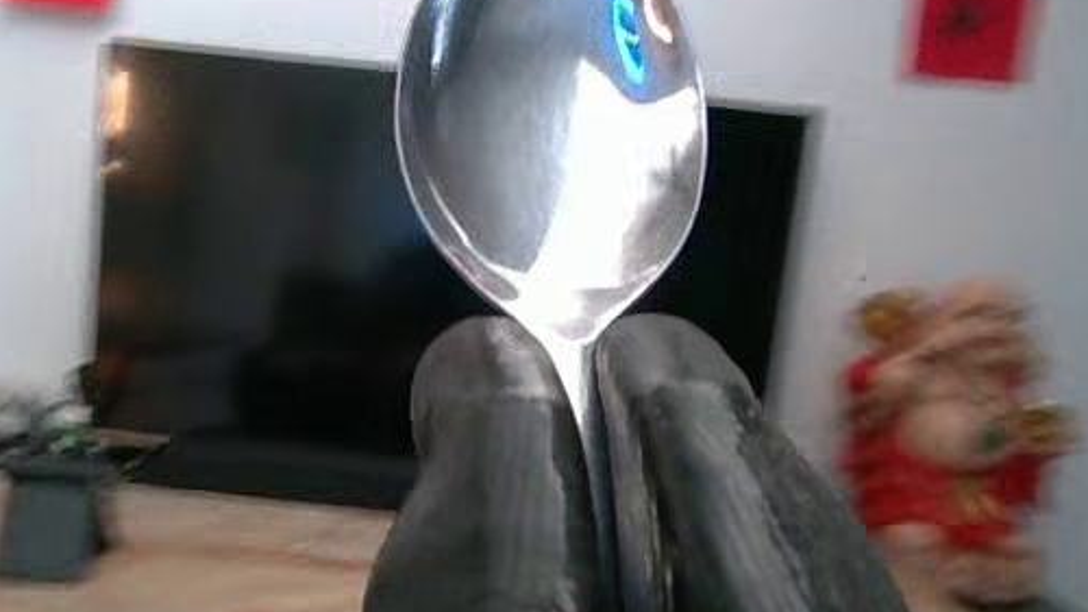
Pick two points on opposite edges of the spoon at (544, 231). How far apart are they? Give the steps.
Actual span: about 3.1 cm
Endpoints: (428, 226), (684, 239)
Span in the image = sqrt((684 - 428)^2 + (239 - 226)^2) = 256 px
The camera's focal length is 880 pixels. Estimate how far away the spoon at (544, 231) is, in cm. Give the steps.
Distance from the camera = focal length * actual span / span in the image = 880 * 3.1 / 256 = 10.7 cm
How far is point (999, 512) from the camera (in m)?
0.97
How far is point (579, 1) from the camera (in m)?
0.11
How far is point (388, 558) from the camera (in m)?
0.07
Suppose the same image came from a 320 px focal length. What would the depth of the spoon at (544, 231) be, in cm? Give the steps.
Distance from the camera = focal length * actual span / span in the image = 320 * 3.1 / 256 = 3.9 cm
